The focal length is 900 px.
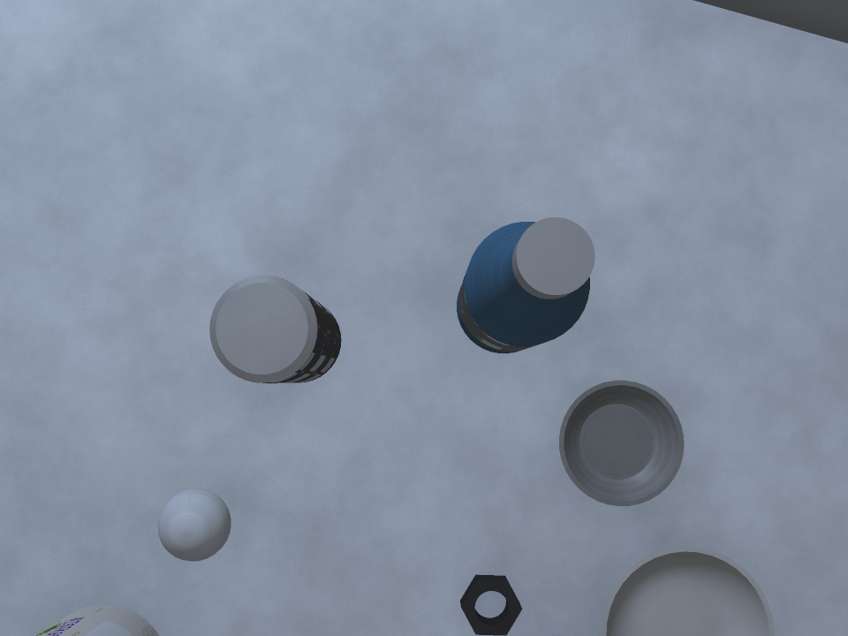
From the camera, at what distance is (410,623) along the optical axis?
561 millimetres

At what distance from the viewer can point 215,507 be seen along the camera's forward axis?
0.535m

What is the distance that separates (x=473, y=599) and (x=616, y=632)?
3.54 inches

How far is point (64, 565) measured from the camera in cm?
56.4

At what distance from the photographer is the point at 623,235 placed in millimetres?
578

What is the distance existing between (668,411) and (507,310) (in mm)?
193

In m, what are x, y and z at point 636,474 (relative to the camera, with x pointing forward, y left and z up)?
(0.563, -0.132, -0.098)

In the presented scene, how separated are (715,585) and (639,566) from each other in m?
0.056

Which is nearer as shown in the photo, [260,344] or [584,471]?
[260,344]

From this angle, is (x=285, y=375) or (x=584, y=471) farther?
(x=584, y=471)

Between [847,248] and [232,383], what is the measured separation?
1.314 ft

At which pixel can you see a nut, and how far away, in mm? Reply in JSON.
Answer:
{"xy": [497, 622], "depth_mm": 548}

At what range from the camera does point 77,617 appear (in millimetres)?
527

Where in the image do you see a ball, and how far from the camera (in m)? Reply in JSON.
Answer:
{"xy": [194, 525], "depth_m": 0.524}

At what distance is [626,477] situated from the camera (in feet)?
1.847

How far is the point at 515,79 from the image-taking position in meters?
0.585

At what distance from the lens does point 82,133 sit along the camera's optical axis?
22.96 inches

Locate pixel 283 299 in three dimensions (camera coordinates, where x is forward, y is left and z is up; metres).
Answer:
(0.441, 0.069, 0.009)

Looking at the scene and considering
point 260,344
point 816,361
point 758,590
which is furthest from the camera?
point 816,361
